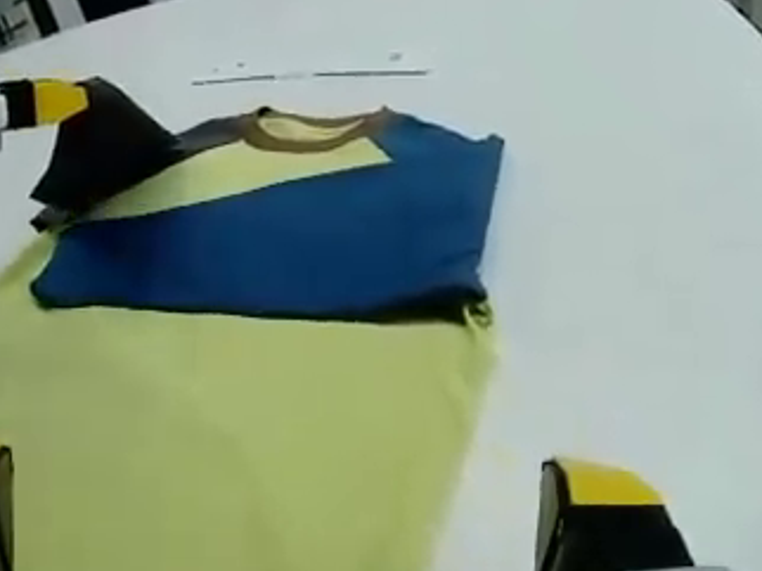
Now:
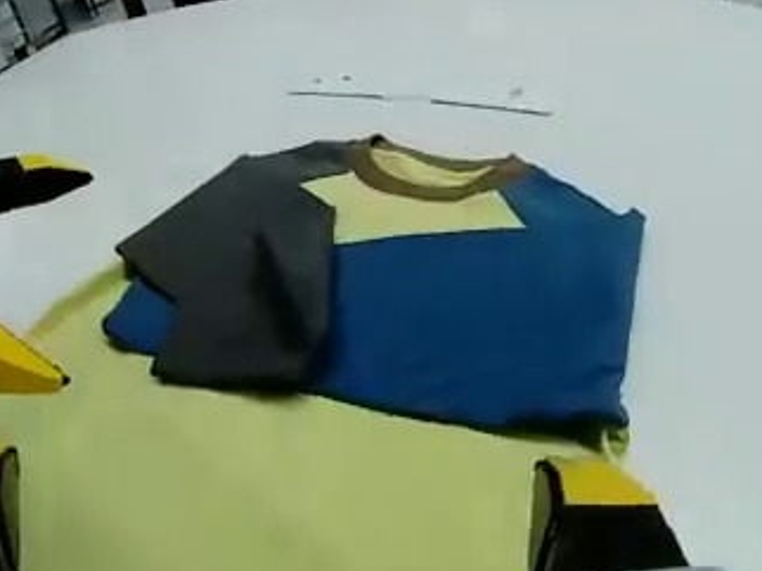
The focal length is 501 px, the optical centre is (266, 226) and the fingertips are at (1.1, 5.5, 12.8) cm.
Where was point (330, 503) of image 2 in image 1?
[237, 396]
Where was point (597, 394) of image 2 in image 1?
[455, 275]
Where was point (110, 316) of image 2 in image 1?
[37, 279]
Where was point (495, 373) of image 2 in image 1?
[368, 274]
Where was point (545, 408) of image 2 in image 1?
[411, 294]
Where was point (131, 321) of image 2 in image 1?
[55, 279]
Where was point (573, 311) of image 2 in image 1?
[435, 218]
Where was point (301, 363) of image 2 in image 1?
[207, 291]
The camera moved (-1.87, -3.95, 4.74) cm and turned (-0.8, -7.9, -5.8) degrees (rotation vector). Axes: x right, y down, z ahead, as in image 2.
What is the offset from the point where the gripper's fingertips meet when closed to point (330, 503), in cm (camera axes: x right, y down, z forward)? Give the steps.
In image 1: (237, 396)
Lens distortion: too large to triangulate
Estimated depth ≈ 18.6 cm
Right of the camera ≈ 2.7 cm
Down from the camera ≈ 11.6 cm
Offset = (right, down, depth) - fingertips = (2.7, 11.6, 18.6) - (1.1, 5.5, 12.8) = (1.6, 6.1, 5.8) cm
If I closed now, would that point be between the fingertips? no
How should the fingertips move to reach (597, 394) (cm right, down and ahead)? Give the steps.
In image 1: (455, 275)
Lens distortion: too large to triangulate
Estimated depth ≈ 17.1 cm
Right of the camera ≈ 14.1 cm
Down from the camera ≈ 7.2 cm
Offset = (right, down, depth) - fingertips = (14.1, 7.2, 17.1) - (1.1, 5.5, 12.8) = (13.0, 1.7, 4.3) cm
If I closed now, would that point be between the fingertips? no
